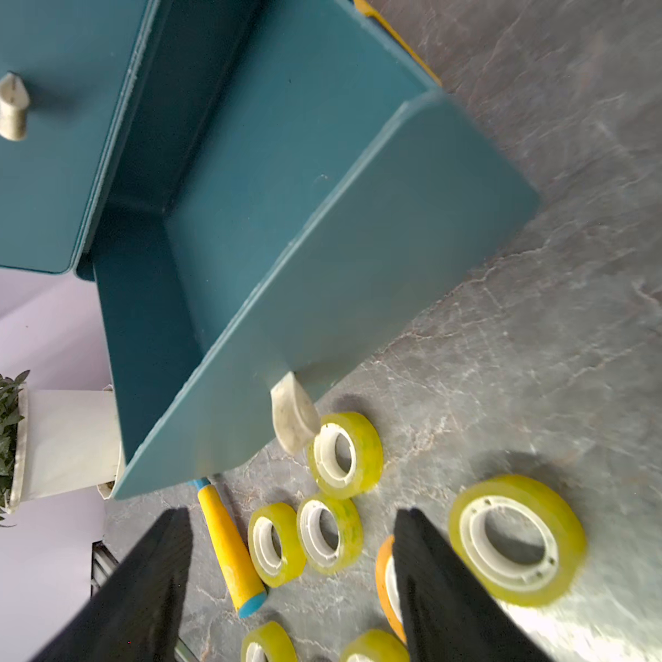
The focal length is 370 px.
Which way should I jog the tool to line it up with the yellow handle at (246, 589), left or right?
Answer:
left
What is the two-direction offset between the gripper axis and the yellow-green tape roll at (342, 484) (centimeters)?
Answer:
3.2 to the right / 9.2 down
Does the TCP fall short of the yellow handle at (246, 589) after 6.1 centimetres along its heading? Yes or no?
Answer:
Yes
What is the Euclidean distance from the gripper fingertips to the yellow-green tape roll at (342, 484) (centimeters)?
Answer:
13.8
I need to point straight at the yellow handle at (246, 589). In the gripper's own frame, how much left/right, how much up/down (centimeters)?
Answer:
3.2 to the left / 21.2 down
